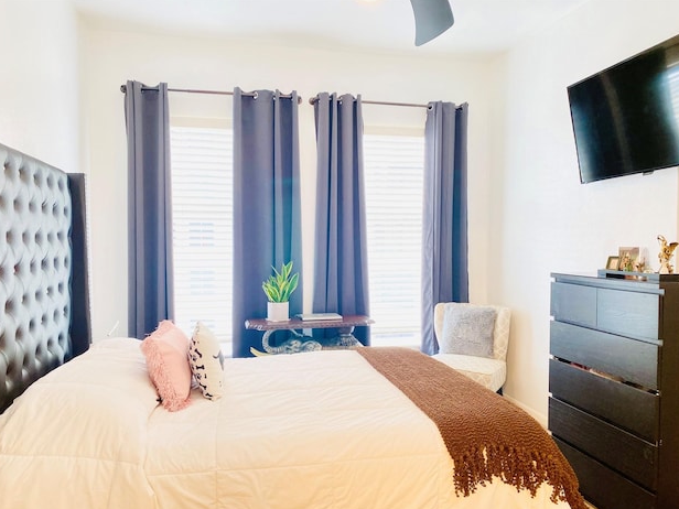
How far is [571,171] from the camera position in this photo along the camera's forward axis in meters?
3.03

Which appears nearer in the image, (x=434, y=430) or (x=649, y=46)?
(x=434, y=430)

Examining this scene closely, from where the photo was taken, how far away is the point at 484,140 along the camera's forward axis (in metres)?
4.00

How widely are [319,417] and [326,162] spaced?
7.68 feet

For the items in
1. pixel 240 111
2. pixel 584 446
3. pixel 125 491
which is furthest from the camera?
pixel 240 111

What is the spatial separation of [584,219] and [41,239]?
3096mm

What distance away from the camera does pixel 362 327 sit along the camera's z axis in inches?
144

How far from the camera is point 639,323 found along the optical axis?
203 cm

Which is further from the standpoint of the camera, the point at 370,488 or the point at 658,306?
the point at 658,306

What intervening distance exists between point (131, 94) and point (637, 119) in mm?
3297

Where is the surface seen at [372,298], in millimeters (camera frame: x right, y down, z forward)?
(289, 387, 3885)

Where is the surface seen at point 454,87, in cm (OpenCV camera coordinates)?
(103, -149, 393)

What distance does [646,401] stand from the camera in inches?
77.8

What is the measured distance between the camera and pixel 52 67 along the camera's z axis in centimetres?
256

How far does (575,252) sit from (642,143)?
2.80 feet

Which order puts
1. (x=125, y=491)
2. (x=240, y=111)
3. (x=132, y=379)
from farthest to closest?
(x=240, y=111)
(x=132, y=379)
(x=125, y=491)

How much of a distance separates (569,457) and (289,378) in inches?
64.2

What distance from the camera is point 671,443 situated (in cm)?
194

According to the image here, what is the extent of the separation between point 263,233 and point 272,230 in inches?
3.0

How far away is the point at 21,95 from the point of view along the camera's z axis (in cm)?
208

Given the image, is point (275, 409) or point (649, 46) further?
point (649, 46)

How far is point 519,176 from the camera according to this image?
3572mm

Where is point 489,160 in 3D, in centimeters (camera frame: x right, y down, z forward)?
(137, -86, 400)
